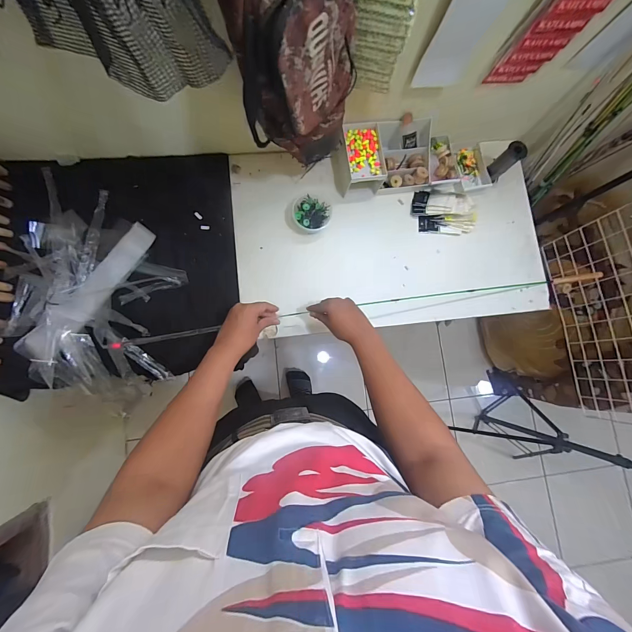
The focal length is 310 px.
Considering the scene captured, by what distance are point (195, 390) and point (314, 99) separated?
0.505 metres

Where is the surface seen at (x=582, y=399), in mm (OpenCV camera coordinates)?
(872, 269, 1059)

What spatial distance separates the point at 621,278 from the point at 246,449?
1.113 m

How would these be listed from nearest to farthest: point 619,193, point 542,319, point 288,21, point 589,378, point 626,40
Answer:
point 288,21, point 626,40, point 619,193, point 589,378, point 542,319

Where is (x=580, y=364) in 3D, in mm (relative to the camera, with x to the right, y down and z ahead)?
(856, 154, 1047)

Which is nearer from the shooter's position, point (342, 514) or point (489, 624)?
point (489, 624)

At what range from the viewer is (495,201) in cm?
86.2

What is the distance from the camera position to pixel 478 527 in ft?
0.968

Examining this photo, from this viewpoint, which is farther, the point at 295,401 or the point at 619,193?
the point at 295,401

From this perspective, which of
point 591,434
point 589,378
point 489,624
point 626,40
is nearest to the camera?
point 489,624

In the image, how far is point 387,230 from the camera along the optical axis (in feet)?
2.752

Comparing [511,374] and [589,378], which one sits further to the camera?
[511,374]

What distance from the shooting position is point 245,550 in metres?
0.225

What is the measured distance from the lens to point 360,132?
29.94 inches

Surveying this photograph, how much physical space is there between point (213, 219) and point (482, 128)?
0.819 m

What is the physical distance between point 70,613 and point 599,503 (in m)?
2.186

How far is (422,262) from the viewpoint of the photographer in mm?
855

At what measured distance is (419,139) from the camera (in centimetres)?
78.8

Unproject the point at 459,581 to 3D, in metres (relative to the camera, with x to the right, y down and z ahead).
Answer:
(0.092, 0.170, 0.210)

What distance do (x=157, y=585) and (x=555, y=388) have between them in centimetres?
136.4

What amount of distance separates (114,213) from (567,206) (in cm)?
134.3

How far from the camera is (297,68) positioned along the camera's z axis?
0.416 m

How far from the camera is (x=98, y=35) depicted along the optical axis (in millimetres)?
311
